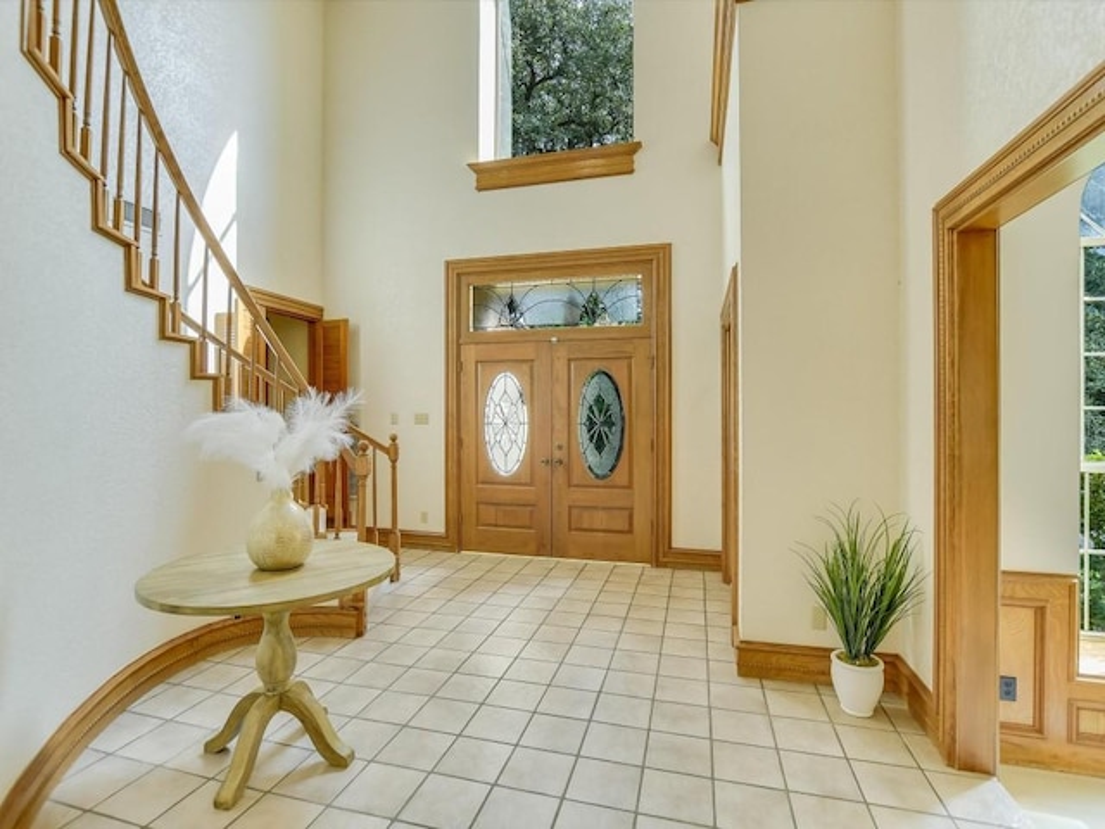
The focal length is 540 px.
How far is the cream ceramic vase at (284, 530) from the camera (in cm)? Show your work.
Edges: (278, 489), (278, 571)
Real size ≈ 29.9 cm
Size in the image = 571 − 489 = 82 px
Depth = focal length × real size ÷ size in the image = 540 × 29.9 ÷ 82 = 196.9 cm
